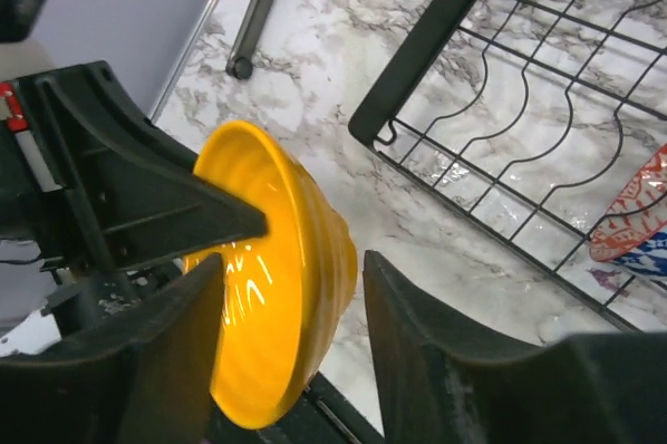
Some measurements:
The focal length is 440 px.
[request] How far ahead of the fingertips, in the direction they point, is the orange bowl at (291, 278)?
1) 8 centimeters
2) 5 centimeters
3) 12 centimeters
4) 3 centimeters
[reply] 4)
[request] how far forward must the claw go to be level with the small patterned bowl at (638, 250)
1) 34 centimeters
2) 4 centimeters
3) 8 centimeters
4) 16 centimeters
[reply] 2)
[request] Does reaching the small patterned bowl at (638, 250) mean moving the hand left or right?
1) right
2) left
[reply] 1)
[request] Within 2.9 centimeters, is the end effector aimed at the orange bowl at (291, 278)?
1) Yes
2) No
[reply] 2)
